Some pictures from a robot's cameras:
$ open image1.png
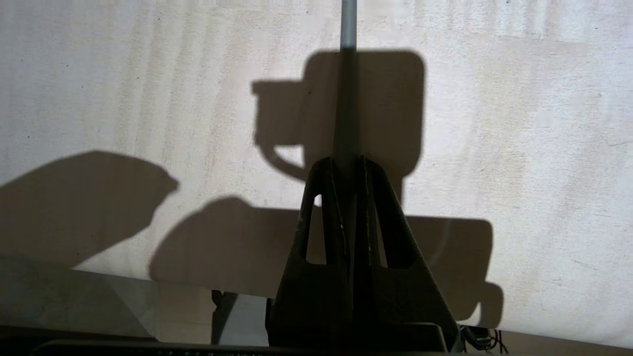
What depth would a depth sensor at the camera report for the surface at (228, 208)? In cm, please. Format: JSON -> {"estimate_cm": 13.7}
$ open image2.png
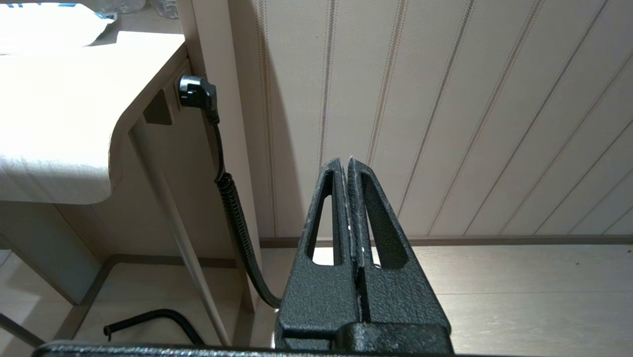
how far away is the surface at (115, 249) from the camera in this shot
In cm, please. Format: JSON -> {"estimate_cm": 106.5}
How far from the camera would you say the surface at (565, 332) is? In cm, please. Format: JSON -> {"estimate_cm": 95.1}
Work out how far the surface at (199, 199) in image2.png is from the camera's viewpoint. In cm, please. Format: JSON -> {"estimate_cm": 86.2}
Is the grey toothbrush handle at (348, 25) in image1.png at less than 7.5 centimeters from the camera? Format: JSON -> {"estimate": false}
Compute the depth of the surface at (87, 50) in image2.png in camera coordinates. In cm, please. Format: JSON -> {"estimate_cm": 32.7}
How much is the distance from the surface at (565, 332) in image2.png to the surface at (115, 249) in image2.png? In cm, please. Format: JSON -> {"estimate_cm": 145.4}
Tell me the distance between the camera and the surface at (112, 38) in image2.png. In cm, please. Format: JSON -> {"estimate_cm": 35.4}
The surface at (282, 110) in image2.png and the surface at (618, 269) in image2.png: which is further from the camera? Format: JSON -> {"estimate": "surface at (618, 269) in image2.png"}
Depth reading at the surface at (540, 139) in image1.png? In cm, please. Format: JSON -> {"estimate_cm": 12.2}
